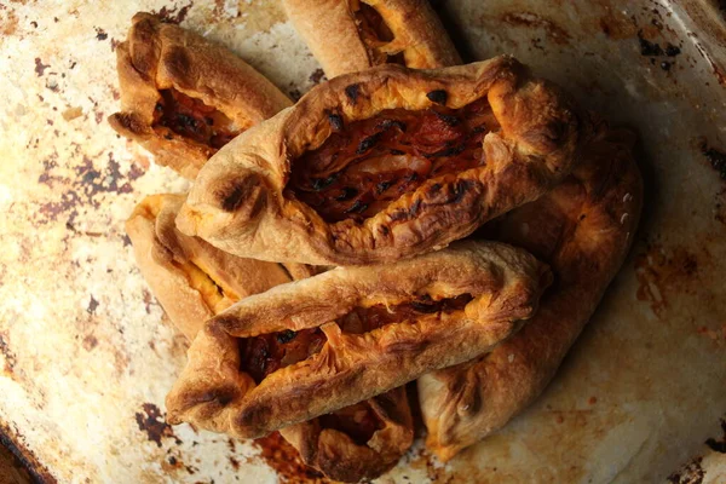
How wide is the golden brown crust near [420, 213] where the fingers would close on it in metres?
about 0.074 meters
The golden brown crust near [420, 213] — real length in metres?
about 0.165 meters
